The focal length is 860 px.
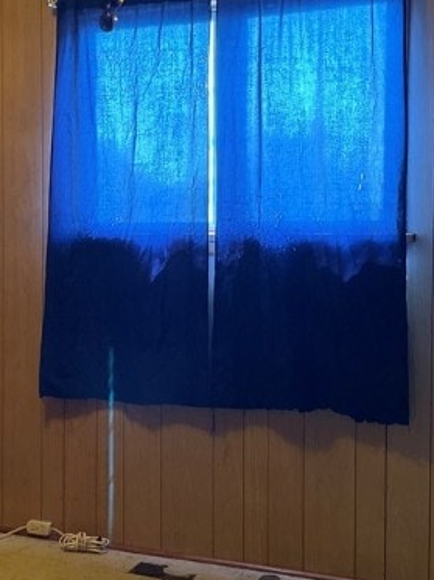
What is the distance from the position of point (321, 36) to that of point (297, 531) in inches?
68.6

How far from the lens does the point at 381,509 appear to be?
9.99 feet

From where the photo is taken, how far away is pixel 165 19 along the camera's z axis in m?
3.13

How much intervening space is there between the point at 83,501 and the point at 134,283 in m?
0.92

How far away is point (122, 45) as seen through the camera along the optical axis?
3186 mm

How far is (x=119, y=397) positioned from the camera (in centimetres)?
329

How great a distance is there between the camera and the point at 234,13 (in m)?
3.03

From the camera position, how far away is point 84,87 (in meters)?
3.23

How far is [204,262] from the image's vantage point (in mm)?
3138

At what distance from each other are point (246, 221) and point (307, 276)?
287mm

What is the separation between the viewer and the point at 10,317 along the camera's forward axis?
3.51 meters

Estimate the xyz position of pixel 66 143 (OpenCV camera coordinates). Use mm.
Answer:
(-580, -562, 3274)

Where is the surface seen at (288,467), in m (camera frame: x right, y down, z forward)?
(0.26, 0.64, 3.15)

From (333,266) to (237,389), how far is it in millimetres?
561

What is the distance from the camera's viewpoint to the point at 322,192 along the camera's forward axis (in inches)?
117

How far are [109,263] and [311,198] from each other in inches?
31.9

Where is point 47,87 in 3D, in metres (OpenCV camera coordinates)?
(-0.68, -0.81, 3.40)

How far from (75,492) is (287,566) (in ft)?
2.91
